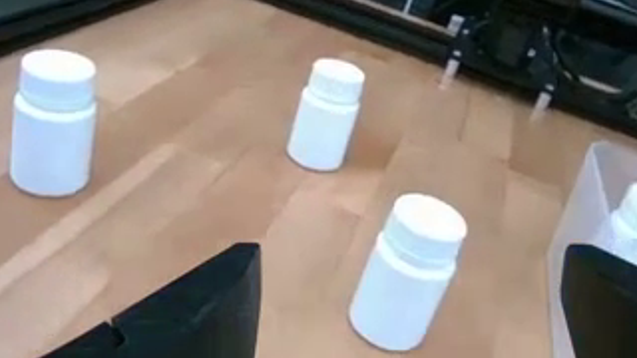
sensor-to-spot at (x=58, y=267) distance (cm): 31
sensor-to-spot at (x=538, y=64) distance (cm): 72
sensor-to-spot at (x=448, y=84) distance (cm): 69
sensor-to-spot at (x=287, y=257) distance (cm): 37
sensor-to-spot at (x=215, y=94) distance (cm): 52
